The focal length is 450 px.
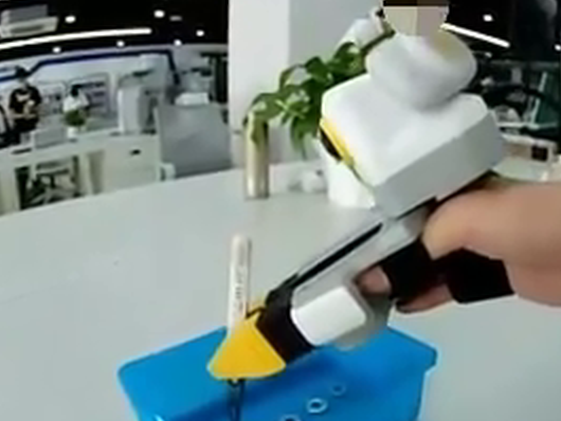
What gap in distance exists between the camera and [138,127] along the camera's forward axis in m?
3.03

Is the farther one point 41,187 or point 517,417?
point 41,187

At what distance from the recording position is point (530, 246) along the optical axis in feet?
0.52

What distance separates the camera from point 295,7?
267.1cm

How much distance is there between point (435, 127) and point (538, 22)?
189.3 cm

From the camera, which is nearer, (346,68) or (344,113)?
(344,113)

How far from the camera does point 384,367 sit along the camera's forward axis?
29.1 centimetres

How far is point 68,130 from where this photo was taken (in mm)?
3933

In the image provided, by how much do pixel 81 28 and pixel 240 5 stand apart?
8.252 feet

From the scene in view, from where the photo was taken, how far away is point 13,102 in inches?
163.46

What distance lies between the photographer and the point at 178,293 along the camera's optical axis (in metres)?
0.49

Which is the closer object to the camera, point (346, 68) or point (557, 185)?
point (557, 185)

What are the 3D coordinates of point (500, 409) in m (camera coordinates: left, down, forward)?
(-0.155, 0.140, 0.267)

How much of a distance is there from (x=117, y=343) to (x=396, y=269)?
0.30 m

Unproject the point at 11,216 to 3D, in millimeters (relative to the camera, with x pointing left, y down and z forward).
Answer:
(654, -5, 944)

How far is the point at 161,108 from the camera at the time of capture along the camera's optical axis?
247.1 centimetres

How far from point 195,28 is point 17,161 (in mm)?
3122
